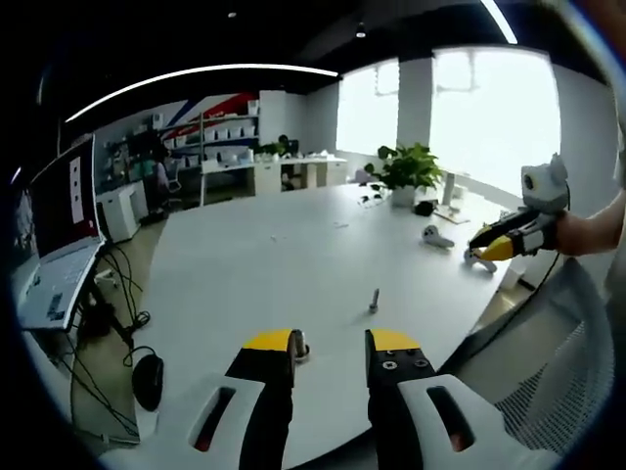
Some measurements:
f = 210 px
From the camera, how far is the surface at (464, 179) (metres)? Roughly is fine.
2.29 m
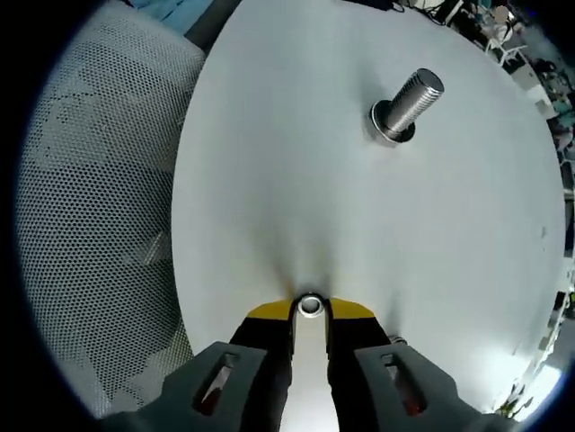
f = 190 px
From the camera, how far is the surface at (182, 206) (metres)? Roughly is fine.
0.13 m
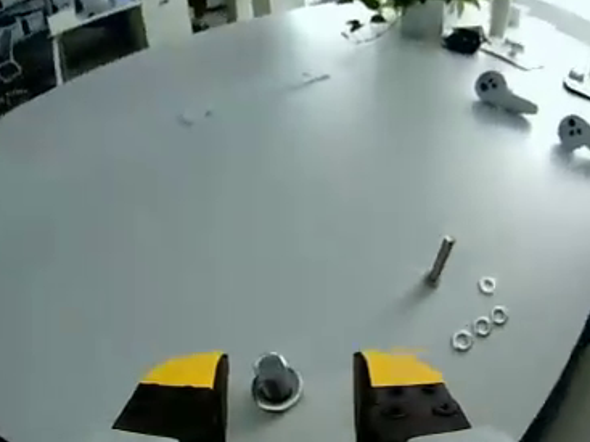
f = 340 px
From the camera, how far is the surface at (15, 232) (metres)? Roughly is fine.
0.36 m
